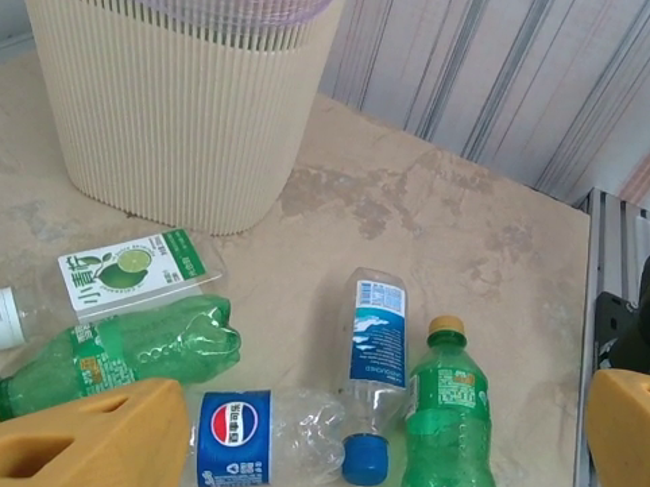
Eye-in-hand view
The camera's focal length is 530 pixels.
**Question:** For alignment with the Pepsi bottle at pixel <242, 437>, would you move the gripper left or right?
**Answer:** Should be left.

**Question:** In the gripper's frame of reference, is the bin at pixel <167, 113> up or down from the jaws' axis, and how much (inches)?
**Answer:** Shift 1.6 in down.

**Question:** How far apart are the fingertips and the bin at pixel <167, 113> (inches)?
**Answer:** My estimate: 14.1 in.

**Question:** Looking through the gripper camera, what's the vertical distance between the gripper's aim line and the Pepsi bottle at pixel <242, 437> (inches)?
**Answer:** Shift 7.3 in down to line up.

